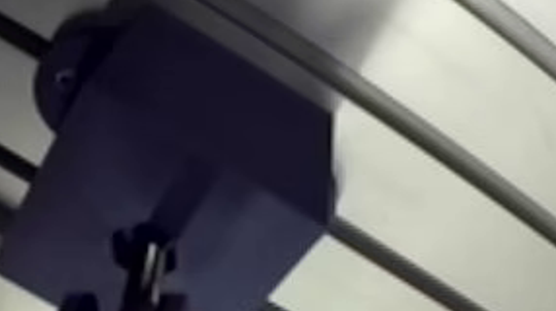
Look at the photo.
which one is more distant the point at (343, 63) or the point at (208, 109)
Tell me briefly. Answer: Farther: the point at (343, 63)
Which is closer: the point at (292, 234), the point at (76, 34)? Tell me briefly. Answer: The nearer one is the point at (292, 234).
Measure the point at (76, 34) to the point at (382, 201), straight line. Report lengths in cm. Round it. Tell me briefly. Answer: approx 12 cm
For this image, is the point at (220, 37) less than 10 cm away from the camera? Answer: No.
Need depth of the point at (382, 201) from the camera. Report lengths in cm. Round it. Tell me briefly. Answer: 27 cm from the camera.
